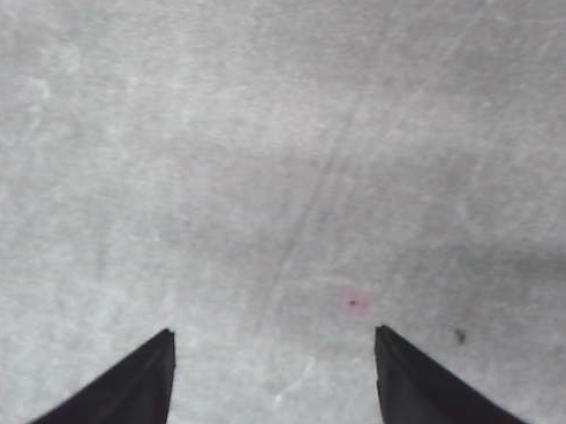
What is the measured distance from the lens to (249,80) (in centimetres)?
20.8

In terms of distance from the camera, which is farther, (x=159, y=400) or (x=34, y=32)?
(x=34, y=32)

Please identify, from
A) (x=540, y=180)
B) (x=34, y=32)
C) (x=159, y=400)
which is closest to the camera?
(x=159, y=400)

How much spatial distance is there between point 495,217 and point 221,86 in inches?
4.49

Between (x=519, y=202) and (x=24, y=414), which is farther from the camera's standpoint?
(x=24, y=414)

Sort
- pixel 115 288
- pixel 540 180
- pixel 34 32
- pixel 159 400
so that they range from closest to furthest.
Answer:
pixel 159 400
pixel 540 180
pixel 115 288
pixel 34 32

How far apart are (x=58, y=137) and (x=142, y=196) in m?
0.05

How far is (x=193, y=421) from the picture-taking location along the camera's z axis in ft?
0.63

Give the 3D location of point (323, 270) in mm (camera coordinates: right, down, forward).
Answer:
(15, 21, 191)

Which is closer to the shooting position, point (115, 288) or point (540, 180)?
point (540, 180)

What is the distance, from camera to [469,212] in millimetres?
183

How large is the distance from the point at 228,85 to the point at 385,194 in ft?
0.25

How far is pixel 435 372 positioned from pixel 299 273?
0.313 feet

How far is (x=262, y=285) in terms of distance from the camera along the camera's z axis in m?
0.20

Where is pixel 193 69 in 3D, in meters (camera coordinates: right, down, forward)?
(-0.037, -0.058, 0.214)

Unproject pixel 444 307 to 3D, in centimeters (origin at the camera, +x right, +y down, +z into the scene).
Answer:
(5.6, 3.3, 18.0)

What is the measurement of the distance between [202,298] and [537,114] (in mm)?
137

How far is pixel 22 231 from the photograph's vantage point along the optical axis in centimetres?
21.9

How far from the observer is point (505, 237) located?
0.18 m

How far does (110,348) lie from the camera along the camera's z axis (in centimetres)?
20.4

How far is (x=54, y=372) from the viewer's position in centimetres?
20.7

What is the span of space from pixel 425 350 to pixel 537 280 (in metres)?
0.04

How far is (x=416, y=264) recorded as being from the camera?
0.18 m
